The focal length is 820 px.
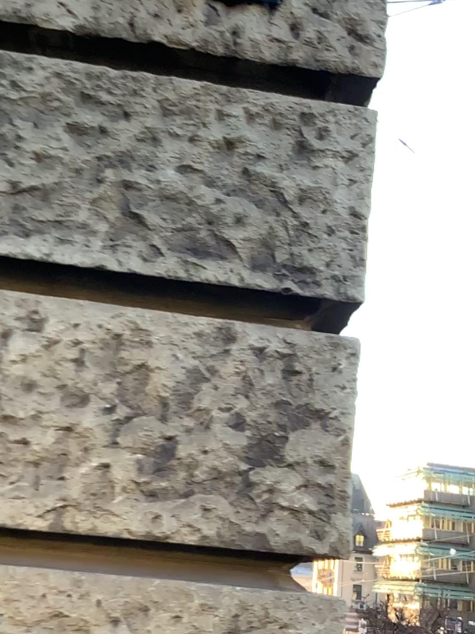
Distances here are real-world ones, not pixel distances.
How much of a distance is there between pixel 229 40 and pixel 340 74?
250 mm

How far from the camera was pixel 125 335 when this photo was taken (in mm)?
1567

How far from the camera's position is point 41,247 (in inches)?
63.4

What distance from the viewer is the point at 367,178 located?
1728mm

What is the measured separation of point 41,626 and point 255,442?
0.50 meters

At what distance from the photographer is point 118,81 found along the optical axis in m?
1.73

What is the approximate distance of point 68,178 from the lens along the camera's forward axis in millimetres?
1657

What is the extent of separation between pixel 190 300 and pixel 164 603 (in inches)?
23.3

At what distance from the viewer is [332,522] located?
1.52m

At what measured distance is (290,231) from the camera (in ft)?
5.49

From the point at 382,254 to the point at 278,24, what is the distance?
550 mm

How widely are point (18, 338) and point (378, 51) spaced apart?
3.23 ft

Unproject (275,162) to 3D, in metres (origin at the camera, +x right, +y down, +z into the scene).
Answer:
(0.08, -0.32, 1.71)

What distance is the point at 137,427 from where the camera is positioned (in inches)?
59.8

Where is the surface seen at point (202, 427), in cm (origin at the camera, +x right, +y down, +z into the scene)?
(-7, 21, 154)

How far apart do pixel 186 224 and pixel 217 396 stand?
356 millimetres

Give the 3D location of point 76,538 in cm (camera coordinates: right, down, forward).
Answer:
(-30, 41, 152)

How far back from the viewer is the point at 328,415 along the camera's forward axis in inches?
62.3
